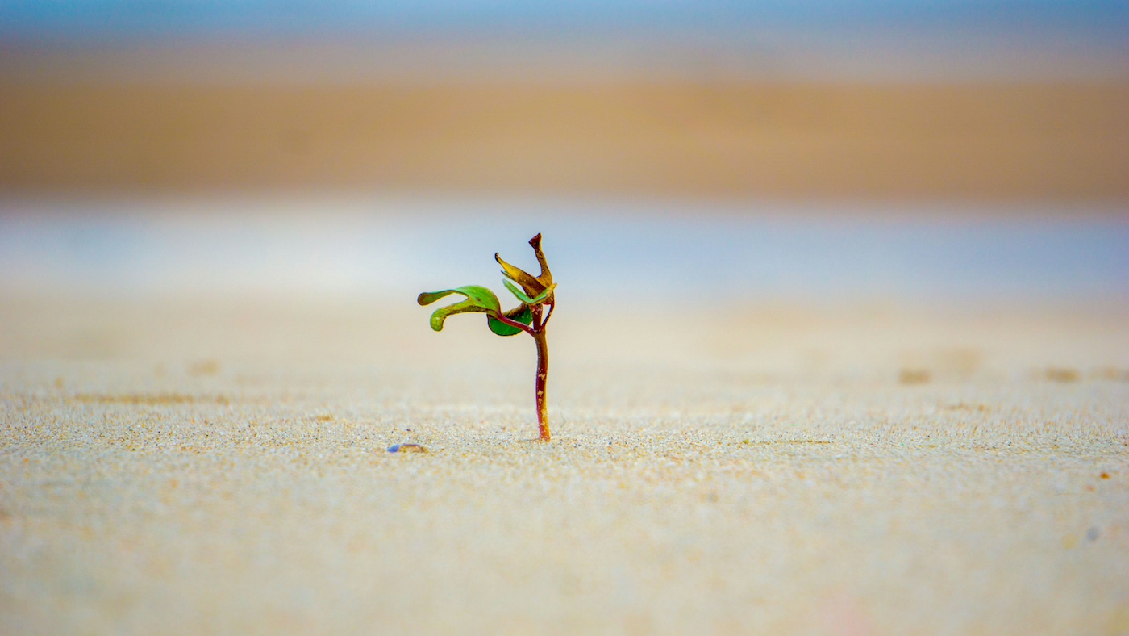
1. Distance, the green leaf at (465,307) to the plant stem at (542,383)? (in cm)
4.1
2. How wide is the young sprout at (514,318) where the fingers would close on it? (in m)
0.039
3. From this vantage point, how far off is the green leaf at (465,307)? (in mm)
349
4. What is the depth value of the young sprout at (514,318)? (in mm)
363
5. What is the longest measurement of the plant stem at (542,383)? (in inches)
1.4
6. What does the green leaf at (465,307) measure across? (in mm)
8
